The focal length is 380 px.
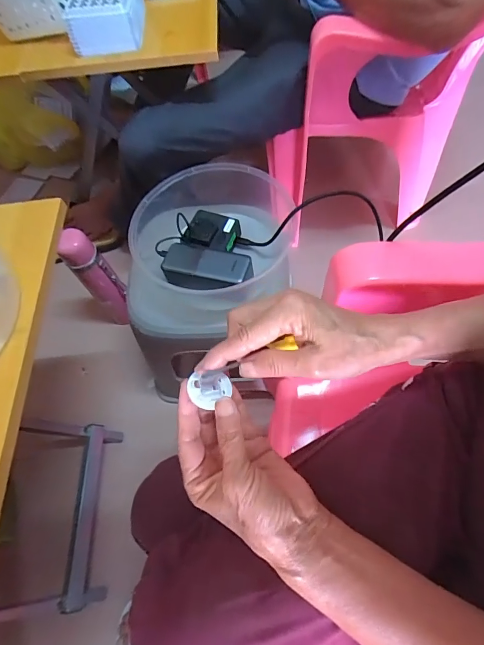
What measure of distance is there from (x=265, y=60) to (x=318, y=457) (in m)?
0.652

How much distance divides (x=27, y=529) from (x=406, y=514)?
0.741 meters

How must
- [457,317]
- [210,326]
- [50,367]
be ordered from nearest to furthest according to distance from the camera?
[457,317]
[210,326]
[50,367]

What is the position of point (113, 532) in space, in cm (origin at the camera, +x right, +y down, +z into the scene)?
(-24.3, 40.0, 75.7)

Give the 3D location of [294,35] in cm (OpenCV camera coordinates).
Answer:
(10.4, -56.1, 72.1)

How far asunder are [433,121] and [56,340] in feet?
3.179

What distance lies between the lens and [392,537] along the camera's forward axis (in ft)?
1.002

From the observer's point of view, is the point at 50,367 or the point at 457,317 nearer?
the point at 457,317

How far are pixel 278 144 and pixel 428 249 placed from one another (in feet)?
1.604

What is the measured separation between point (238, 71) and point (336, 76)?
0.557ft

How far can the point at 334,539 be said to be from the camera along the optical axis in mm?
255

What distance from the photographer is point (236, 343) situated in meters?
0.266

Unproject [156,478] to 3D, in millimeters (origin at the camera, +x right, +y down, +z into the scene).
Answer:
(-83, 153, 385)

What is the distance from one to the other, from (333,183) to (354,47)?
1.504 ft

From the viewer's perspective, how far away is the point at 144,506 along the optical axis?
1.223 feet

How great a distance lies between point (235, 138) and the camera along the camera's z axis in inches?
26.06

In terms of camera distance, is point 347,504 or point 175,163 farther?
point 175,163

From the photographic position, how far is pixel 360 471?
12.48 inches

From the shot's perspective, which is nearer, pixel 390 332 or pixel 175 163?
pixel 390 332

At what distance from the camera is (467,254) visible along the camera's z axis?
0.364 meters

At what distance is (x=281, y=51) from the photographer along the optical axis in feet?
2.108

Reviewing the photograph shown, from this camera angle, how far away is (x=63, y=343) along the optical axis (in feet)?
3.016

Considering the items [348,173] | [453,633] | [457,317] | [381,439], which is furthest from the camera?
[348,173]
